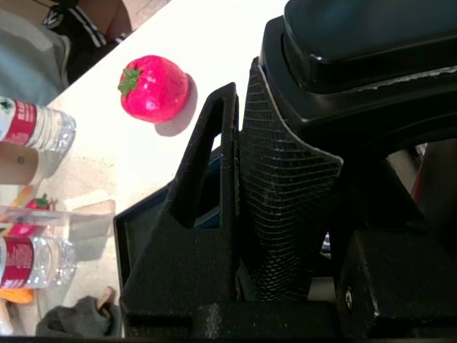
Scanning the image column by column from right to left, which do you reach first, the paper cup or the red tomato seen at x=152, y=87?
The red tomato

Tracing a straight line with your finger from the red tomato seen at x=152, y=87 toward the paper cup, do you move left or right?
Left

Which of the paper cup or the red tomato seen at x=152, y=87 sits with a smaller gap to the image's lower border?
The paper cup

